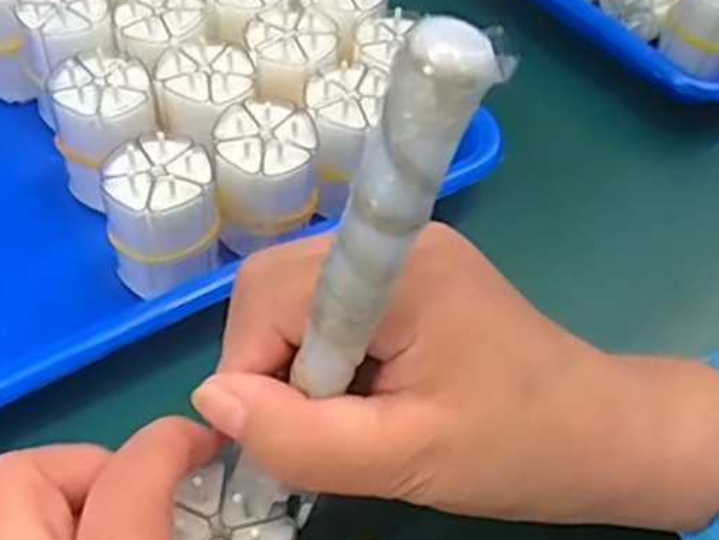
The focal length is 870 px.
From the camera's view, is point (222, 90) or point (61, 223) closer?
point (222, 90)

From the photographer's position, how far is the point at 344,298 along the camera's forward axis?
0.629 ft

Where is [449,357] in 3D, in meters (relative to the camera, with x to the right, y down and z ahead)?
(0.022, 0.021, 0.212)

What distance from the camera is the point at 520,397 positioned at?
217 millimetres

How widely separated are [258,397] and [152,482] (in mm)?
34

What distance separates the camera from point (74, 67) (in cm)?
33.7

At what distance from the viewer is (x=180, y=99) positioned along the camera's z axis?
0.33 meters

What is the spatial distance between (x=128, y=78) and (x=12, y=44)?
0.07 meters

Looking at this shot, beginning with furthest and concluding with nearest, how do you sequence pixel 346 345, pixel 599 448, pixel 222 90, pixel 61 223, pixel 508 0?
pixel 508 0, pixel 61 223, pixel 222 90, pixel 599 448, pixel 346 345

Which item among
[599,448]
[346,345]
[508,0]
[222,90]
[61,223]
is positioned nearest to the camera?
[346,345]

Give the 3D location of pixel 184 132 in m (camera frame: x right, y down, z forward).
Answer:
(-0.065, -0.051, 0.325)

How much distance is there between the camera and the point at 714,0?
401 mm

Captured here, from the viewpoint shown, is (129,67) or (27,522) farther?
(129,67)

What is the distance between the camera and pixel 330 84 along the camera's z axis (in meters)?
0.34

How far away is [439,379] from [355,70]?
0.18 meters

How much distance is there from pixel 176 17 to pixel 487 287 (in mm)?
208

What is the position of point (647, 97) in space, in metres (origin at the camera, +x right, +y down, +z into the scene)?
(0.155, -0.093, 0.470)

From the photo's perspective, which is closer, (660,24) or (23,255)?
(23,255)

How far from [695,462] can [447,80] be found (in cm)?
14.6

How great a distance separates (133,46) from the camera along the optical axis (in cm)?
35.1

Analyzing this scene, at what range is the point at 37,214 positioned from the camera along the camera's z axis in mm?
385

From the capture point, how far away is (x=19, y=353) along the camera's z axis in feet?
1.08

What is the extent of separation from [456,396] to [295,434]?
0.04m
